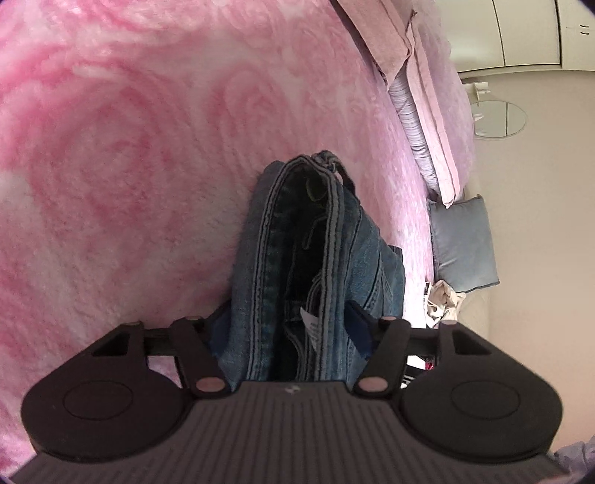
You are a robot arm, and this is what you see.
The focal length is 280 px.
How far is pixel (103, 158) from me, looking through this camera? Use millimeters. 92 mm.
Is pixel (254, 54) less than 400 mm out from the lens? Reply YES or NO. YES.
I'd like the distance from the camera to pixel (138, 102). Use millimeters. 106 mm.
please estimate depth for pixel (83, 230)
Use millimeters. 84 mm.
